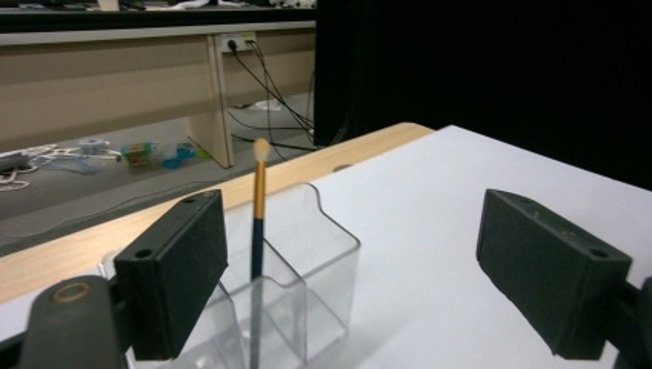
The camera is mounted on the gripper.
Query: Estimate how far from the lens the brush near (257, 223) is. Reply in plain English.
Result: It's roughly 20.4 centimeters from the lens.
Query: Tell me the distance between the camera and point (525, 177). Reply in plain English.
Result: That's 45.1 centimeters.
Query: Please compute the straight-line distance between point (598, 216) and the brush near (257, 223). Reply in plain English.
Result: Straight line: 39.7 centimeters.
Query: the depth at point (172, 245)? Reply in plain English.
Result: Roughly 6.7 centimeters.
Query: So how far is point (359, 275) from point (246, 123)? Reply in plain English.
Result: I'd say 215.6 centimeters.
Query: What depth does the camera see point (246, 123) at? Reply in plain English.
Result: Approximately 231.2 centimeters.
Query: Distance of point (359, 275) from the lens? Reply in plain English.
Result: Roughly 29.6 centimeters from the viewpoint.
